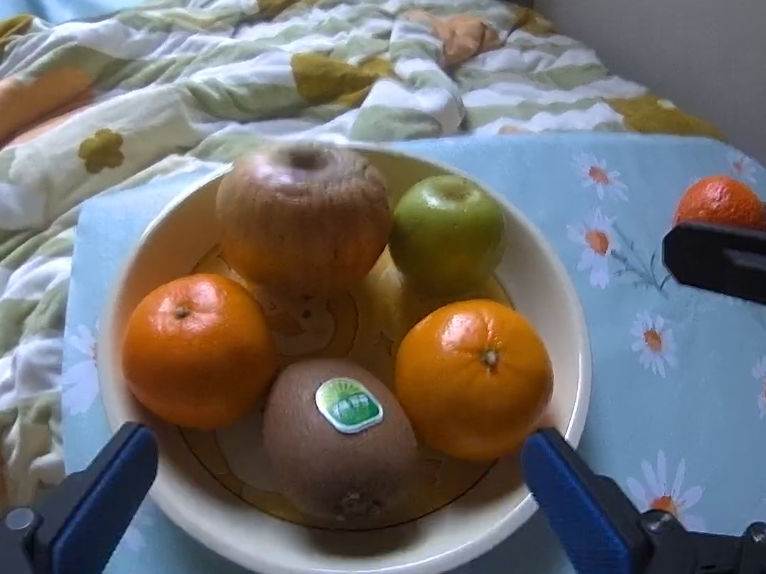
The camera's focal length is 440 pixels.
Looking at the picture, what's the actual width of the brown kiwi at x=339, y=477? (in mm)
about 48 mm

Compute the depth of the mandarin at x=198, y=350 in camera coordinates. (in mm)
about 133 mm

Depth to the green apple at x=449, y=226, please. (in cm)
about 16.7 cm

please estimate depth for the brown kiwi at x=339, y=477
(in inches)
about 4.8 in

